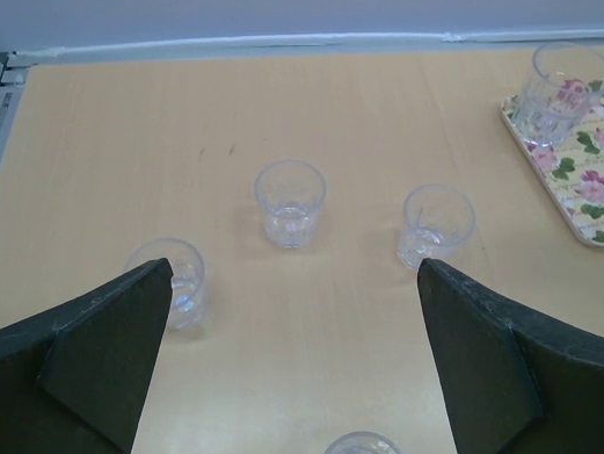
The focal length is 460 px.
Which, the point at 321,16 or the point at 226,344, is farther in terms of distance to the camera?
the point at 321,16

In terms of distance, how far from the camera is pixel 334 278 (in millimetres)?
437

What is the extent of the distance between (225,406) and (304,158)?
0.27m

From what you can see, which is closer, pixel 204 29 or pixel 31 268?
pixel 31 268

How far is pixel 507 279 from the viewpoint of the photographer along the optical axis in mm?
440

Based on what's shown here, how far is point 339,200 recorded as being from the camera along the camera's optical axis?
1.580 ft

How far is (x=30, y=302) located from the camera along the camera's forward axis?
419 millimetres

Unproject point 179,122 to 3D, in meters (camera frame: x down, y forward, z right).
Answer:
(-0.122, 0.533, -0.144)

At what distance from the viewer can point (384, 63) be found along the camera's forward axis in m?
0.59

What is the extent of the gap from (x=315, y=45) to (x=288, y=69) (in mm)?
67

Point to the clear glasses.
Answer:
[290,203]

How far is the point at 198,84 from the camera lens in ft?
1.86

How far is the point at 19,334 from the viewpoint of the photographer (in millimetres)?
87

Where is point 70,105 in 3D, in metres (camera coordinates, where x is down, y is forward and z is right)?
(-0.146, 0.544, -0.278)

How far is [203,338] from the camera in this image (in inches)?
15.95

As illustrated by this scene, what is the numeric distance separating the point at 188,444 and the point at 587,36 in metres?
0.74

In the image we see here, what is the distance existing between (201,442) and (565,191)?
1.463 feet

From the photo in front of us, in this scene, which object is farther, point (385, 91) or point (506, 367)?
point (385, 91)
